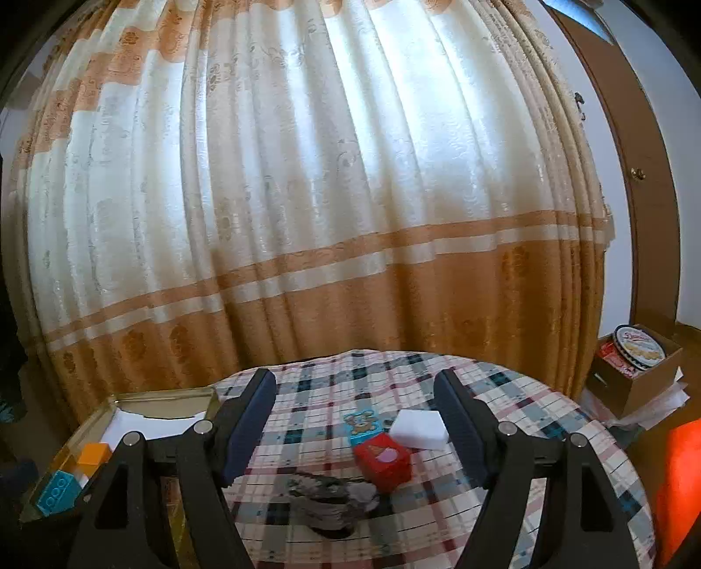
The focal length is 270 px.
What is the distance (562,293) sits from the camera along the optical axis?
1.586 ft

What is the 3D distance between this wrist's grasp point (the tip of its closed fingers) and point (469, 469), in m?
0.073

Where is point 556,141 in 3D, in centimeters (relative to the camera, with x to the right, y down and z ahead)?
(48.2, -38.1, 41.4)

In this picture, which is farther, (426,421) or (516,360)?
(516,360)

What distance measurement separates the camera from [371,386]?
1.111ft

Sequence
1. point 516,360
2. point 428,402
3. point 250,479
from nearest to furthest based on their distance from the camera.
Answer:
point 250,479 < point 428,402 < point 516,360

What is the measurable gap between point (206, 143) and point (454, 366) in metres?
0.608

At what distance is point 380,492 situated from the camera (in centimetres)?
17.5

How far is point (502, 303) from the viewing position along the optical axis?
573 mm

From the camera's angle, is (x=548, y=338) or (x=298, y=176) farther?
(x=548, y=338)

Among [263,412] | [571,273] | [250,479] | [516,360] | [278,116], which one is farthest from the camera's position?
[516,360]

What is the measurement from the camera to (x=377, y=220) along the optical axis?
0.427m

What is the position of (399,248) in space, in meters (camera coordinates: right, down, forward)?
(0.085, -0.098, 0.486)

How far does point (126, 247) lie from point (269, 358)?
18.65 inches

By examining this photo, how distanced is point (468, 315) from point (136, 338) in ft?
2.658

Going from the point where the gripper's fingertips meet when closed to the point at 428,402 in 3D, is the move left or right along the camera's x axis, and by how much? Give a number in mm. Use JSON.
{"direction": "right", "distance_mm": 83}

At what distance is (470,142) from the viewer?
46.1 centimetres

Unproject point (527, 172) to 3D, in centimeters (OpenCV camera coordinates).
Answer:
(38.7, -28.7, 45.6)

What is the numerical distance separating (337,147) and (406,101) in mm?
230

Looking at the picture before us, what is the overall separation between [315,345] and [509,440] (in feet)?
1.440

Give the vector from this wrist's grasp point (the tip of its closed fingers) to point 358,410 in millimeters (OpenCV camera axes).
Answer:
(4, 92, 170)

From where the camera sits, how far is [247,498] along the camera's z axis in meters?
0.181

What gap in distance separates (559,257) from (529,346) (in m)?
0.247

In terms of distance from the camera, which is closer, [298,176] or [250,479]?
[250,479]

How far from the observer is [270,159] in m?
0.416

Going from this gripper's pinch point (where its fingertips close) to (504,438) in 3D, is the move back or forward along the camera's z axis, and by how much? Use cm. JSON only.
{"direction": "back", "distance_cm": 6.5}

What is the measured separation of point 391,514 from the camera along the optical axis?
15.4 centimetres
